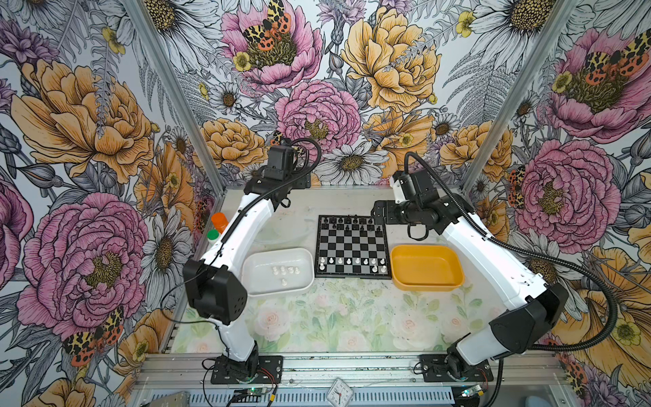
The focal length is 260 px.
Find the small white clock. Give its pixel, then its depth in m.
(339, 394), 0.695 m
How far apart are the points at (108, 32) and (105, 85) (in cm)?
14.1
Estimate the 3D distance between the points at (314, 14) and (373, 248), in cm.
80.4
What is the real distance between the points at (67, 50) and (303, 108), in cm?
63.0
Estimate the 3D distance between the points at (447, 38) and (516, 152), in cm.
47.7
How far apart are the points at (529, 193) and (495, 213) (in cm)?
19.6
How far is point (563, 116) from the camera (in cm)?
75.8
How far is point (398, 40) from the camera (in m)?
0.825
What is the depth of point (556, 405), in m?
0.705
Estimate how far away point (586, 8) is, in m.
0.694
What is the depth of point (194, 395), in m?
0.714
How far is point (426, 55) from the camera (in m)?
0.854
